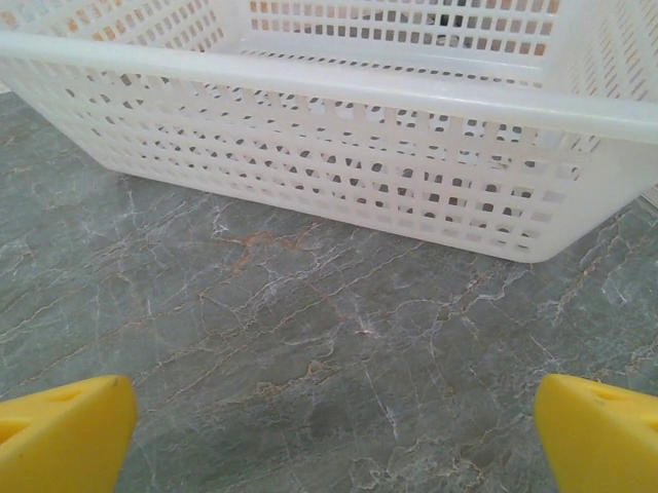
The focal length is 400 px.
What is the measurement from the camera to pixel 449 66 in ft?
1.045

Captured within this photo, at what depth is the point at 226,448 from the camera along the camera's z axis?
152 millimetres

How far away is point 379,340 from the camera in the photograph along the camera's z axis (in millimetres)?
177

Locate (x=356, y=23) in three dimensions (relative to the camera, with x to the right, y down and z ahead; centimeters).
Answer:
(1.9, -18.0, 32.6)

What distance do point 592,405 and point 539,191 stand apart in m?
0.085

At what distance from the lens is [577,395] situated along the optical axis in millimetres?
79

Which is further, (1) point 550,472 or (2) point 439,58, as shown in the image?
(2) point 439,58

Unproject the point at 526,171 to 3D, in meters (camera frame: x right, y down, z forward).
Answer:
(0.064, -0.024, 0.132)

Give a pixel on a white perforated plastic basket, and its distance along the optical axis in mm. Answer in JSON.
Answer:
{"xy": [329, 135], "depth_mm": 152}

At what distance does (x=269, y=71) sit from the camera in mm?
120

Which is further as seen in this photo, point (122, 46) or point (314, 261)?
point (314, 261)

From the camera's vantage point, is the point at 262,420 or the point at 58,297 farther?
the point at 58,297

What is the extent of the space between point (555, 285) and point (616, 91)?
4.01 inches

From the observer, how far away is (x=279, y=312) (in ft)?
0.621

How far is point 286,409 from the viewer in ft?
0.526

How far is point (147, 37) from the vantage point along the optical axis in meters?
0.293

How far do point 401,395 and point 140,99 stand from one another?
0.167m

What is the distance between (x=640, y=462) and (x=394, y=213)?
13.7cm
